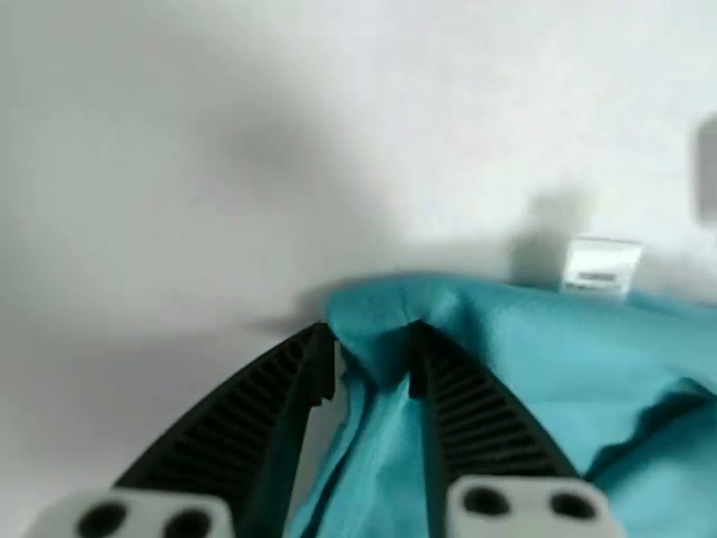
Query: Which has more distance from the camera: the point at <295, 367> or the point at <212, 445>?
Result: The point at <295, 367>
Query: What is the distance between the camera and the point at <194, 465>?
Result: Around 8.6 cm
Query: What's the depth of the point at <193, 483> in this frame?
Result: Around 8.3 cm
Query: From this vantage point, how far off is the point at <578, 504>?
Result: Around 7.5 cm
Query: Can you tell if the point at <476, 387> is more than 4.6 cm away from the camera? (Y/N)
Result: Y
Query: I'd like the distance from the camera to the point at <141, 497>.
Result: Around 7.5 cm
